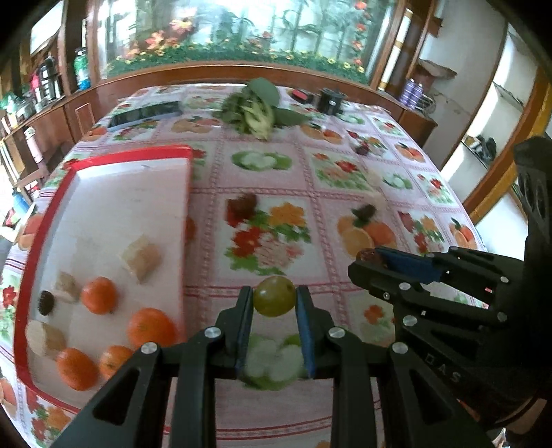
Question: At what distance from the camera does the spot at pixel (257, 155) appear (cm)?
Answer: 29.2cm

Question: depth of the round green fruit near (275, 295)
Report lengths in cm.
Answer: 10.9cm

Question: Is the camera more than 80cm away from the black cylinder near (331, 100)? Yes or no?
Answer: no

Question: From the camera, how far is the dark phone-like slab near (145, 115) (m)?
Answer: 0.320m

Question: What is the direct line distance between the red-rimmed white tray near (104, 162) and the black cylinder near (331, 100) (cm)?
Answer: 49.0cm

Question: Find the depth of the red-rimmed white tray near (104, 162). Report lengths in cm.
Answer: 21.3cm

